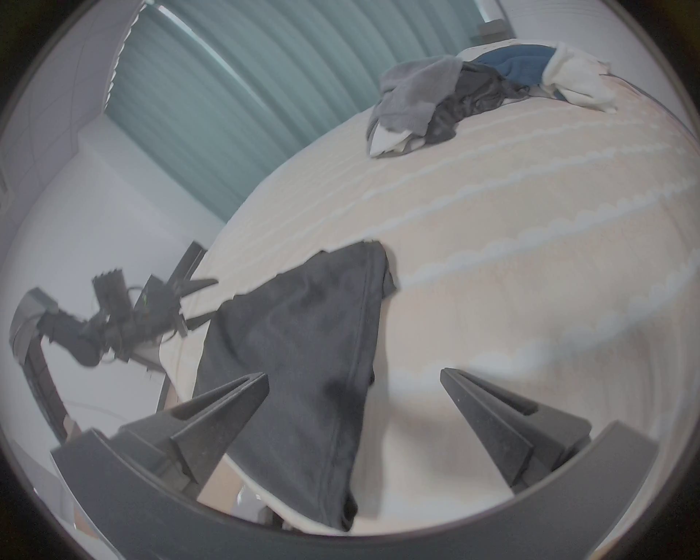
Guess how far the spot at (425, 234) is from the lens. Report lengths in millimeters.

163mm

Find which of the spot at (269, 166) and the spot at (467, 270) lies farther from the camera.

the spot at (269, 166)

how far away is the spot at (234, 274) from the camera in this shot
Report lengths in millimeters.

418mm

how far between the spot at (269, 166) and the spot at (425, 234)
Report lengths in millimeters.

1957mm

